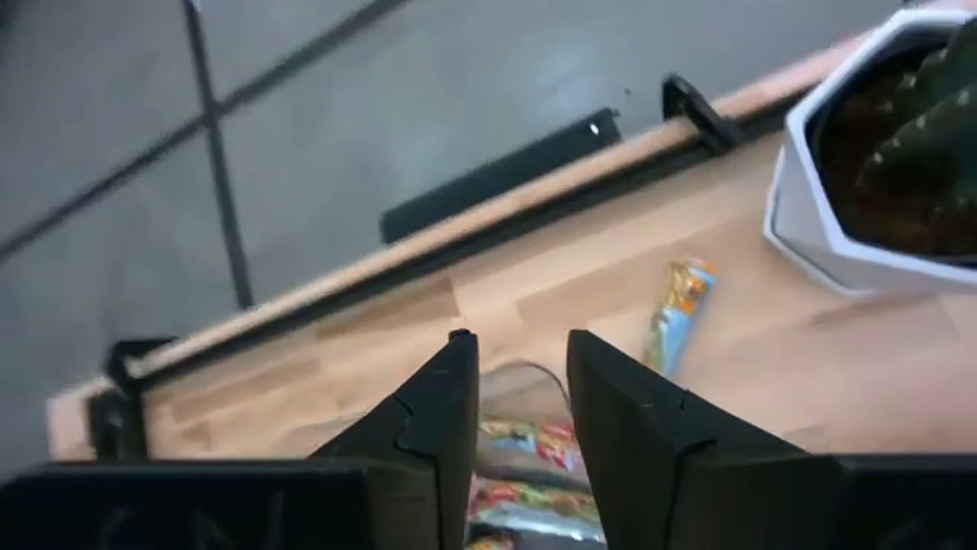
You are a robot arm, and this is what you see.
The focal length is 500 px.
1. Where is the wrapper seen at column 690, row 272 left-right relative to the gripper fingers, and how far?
Roughly 14.9cm to the right.
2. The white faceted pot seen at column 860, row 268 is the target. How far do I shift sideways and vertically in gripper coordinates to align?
It's 19.1cm to the right and 3.6cm down in the gripper's frame.
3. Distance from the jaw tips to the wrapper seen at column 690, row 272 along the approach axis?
Something like 26.8cm.
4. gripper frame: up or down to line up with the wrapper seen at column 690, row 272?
In the gripper's own frame, the vertical direction toward the wrapper seen at column 690, row 272 is down.
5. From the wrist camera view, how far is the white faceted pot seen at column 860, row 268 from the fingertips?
The white faceted pot seen at column 860, row 268 is 24.7cm away.
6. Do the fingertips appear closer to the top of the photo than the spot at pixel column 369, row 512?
Yes.
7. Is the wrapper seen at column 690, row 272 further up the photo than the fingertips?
Yes.
